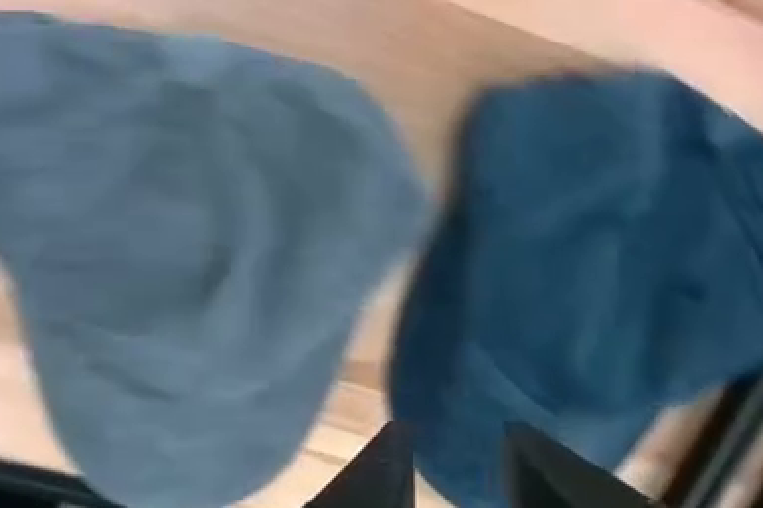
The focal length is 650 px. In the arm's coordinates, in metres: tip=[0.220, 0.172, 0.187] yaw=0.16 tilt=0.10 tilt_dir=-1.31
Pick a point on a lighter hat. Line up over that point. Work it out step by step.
Lighter hat: pixel (157, 252)
Spot straight below the gripper: (430, 193)
Error right in the image ≈ -0.112 m
Error up in the image ≈ -0.016 m
Image right, in the arm's axes = (cos(yaw), sin(yaw)) = (cos(0.16), sin(0.16)) = (0.987, 0.159)
Image up, in the arm's axes = (-sin(yaw), cos(yaw)) = (-0.159, 0.987)
Move = error right × image right + error up × image up = -0.112 × (0.987, 0.159) + (-0.016) × (-0.159, 0.987) = (-0.108, -0.034) m
Target = tip + move = (0.220, 0.172) + (-0.108, -0.034) = (0.112, 0.138) m
Length of the move = √((-0.108)² + (-0.034)²) = 0.113 m
Lined up already (within 0.02 m)? 0.113 ≥ 0.02, so no
